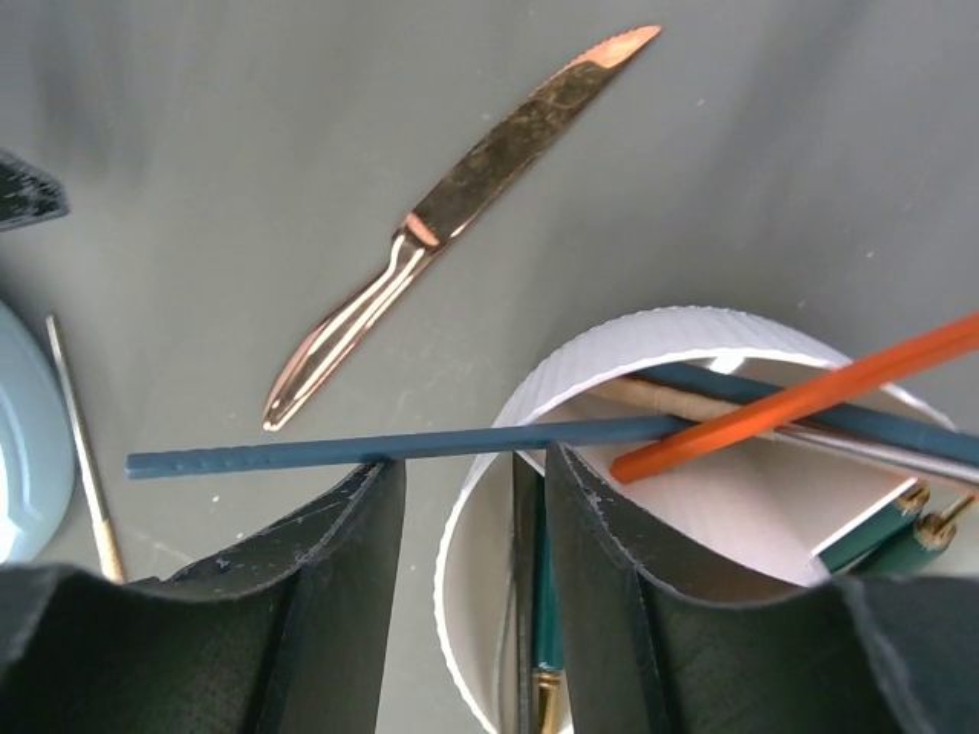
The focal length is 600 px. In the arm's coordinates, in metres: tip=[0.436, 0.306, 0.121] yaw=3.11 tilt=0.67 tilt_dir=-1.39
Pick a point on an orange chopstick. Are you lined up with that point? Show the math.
Orange chopstick: pixel (953, 347)
Going straight down, the gripper lands at: (516, 370)
Error right in the picture: about 0.099 m
Error up in the picture: about 0.032 m
Picture right, in the arm's axes = (cos(yaw), sin(yaw)) = (cos(3.11), sin(3.11)) = (-1.000, 0.032)
Picture up, in the arm's axes = (-sin(yaw), cos(yaw)) = (-0.032, -1.000)
Move = error right * picture right + error up * picture up = 0.099 * (-1.000, 0.032) + 0.032 * (-0.032, -1.000) = (-0.100, -0.029) m
Target = tip + move = (0.436, 0.306) + (-0.100, -0.029) = (0.336, 0.277) m
Distance to move = sqrt((-0.100)^2 + (-0.029)^2) = 0.104 m
Lined up (within 0.02 m)? 0.104 >= 0.02, so no
